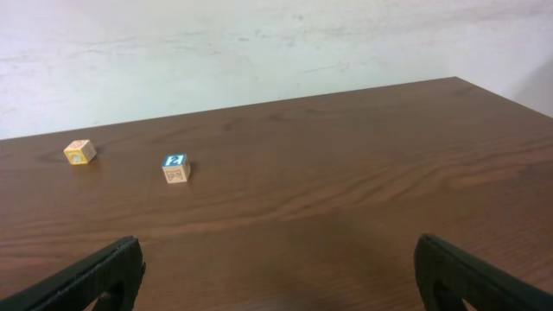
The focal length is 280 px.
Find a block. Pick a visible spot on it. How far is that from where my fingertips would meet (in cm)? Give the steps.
Where the fingertips would meet: pixel (273, 257), depth ≈ 9.5 cm
Block: pixel (79, 151), depth ≈ 45.4 cm
Forward = object depth - fingertip depth = 45.4 - 9.5 = 35.9 cm
Right of the fingertips ≈ -31.7 cm
Down from the fingertips ≈ -3.9 cm
Total distance = sqrt(forward^2 + right^2 + down^2) = sqrt(35.9^2 + (-31.7)^2 + (-3.9)^2) = 48.1 cm
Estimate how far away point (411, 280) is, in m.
0.257
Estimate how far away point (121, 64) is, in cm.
55.3
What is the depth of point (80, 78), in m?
0.558
